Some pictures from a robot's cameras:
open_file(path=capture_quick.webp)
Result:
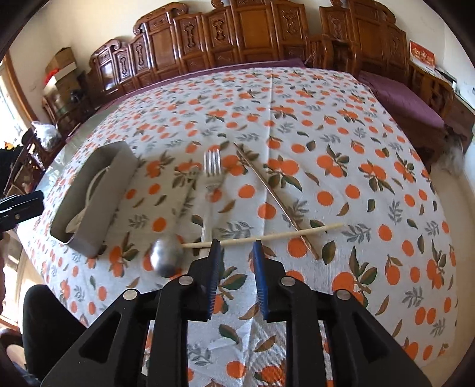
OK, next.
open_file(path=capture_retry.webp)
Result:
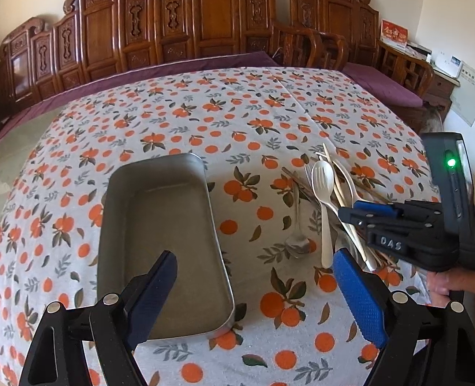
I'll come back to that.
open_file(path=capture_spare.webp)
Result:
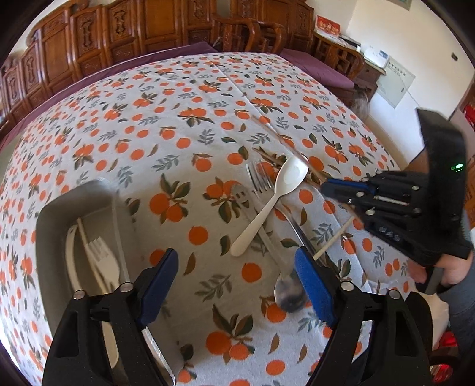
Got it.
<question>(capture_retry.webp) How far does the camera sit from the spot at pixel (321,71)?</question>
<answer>Roughly 676 mm.</answer>
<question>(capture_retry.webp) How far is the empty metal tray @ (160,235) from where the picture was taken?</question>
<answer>Roughly 257 mm.</answer>
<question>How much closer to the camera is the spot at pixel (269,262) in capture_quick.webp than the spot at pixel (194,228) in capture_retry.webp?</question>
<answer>171 mm.</answer>
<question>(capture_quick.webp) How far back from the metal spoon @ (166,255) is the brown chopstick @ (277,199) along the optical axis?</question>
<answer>Roughly 29 mm.</answer>
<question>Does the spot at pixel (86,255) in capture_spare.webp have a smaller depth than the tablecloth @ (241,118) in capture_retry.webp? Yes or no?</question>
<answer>Yes.</answer>
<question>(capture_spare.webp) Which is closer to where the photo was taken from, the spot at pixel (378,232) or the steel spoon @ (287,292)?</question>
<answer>The spot at pixel (378,232).</answer>
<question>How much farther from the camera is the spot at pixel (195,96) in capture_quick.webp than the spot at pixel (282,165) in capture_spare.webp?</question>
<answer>209 mm.</answer>
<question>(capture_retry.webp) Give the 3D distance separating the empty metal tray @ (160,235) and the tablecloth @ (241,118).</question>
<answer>Roughly 280 mm.</answer>
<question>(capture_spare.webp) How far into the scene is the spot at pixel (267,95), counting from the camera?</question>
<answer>Roughly 338 mm.</answer>
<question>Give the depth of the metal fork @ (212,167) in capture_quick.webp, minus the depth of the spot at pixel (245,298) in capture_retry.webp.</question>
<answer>48 mm.</answer>
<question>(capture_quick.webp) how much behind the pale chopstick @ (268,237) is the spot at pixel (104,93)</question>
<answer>Roughly 1090 mm.</answer>
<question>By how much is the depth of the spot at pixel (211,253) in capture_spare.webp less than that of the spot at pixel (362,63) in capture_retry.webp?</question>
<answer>1039 mm.</answer>
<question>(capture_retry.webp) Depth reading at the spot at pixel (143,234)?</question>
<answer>Roughly 258 mm.</answer>
